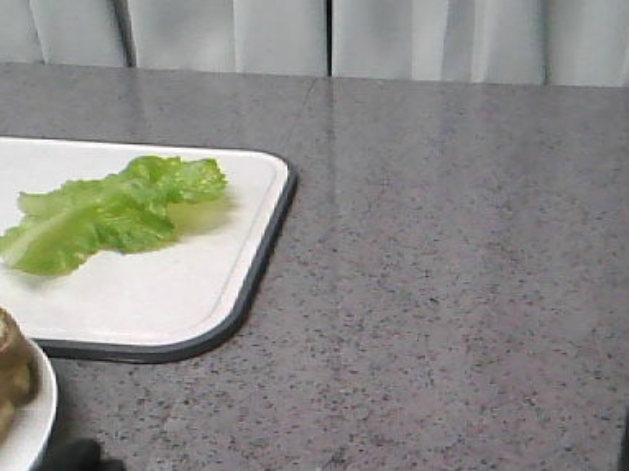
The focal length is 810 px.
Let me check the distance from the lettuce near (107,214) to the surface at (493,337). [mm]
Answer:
249 mm
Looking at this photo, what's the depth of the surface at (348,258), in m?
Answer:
The surface at (348,258) sits about 0.502 m away.
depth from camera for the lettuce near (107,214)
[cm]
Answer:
Close to 51.2 cm.
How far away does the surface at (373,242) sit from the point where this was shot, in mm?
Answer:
516 mm.
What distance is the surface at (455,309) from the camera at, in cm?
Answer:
It's about 45.1 cm away.
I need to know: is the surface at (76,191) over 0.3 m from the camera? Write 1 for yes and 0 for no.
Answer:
1
